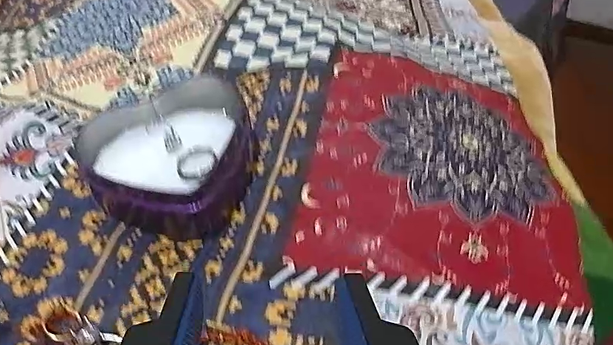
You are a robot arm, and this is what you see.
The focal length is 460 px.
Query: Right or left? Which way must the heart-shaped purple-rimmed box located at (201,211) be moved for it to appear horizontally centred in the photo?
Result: Right
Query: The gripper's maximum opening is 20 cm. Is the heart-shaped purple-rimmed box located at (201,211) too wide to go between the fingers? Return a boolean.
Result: False
